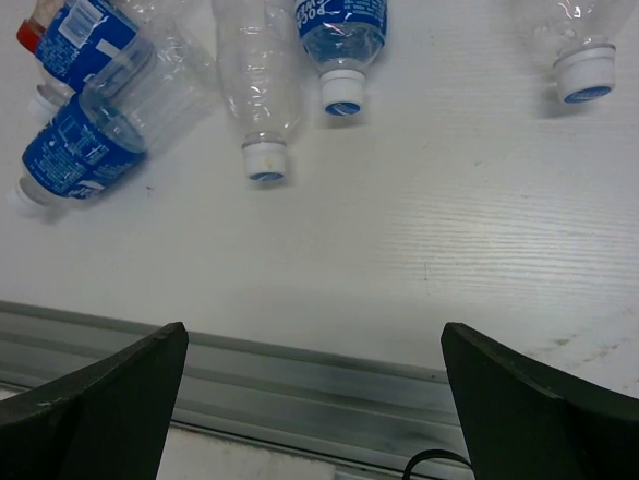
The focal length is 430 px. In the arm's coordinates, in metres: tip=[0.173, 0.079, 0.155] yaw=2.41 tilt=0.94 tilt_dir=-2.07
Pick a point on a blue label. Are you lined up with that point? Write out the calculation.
Blue label: at (74, 160)
Spot straight below the gripper: (383, 310)
Gap right in the image ≈ -0.225 m
Gap up in the image ≈ 0.114 m
Image right, in the arm's axes = (cos(yaw), sin(yaw)) = (cos(2.41), sin(2.41)) = (-0.744, 0.668)
Image up, in the arm's axes = (-sin(yaw), cos(yaw)) = (-0.668, -0.744)
Move = gap right * image right + gap up * image up = -0.225 * (-0.744, 0.668) + 0.114 * (-0.668, -0.744) = (0.091, -0.235) m
New position = tip + move = (0.173, 0.079) + (0.091, -0.235) = (0.264, -0.156) m
Distance to move = sqrt(0.091^2 + (-0.235)^2) = 0.252 m
Lined up (within 0.02 m)? 0.252 >= 0.02, so no
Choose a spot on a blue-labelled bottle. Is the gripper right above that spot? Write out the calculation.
Blue-labelled bottle: at (130, 111)
Spot straight below the gripper: (383, 310)
Gap right in the image ≈ -0.221 m
Gap up in the image ≈ 0.174 m
Image right, in the arm's axes = (cos(yaw), sin(yaw)) = (cos(2.41), sin(2.41)) = (-0.744, 0.668)
Image up, in the arm's axes = (-sin(yaw), cos(yaw)) = (-0.668, -0.744)
Move = gap right * image right + gap up * image up = -0.221 * (-0.744, 0.668) + 0.174 * (-0.668, -0.744) = (0.048, -0.277) m
New position = tip + move = (0.173, 0.079) + (0.048, -0.277) = (0.221, -0.198) m
Distance to move = sqrt(0.048^2 + (-0.277)^2) = 0.281 m
Lined up (within 0.02 m)? 0.281 >= 0.02, so no
